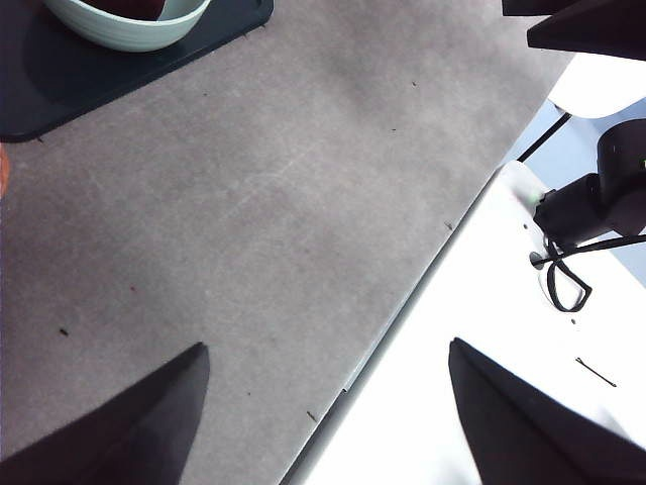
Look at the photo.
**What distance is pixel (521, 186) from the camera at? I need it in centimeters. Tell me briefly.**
Pixel (521, 186) lies at roughly 50.3 cm from the camera.

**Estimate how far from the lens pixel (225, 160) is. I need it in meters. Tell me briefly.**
Seen from the camera, pixel (225, 160) lies at a depth of 0.342 m.

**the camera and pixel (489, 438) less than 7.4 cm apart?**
no

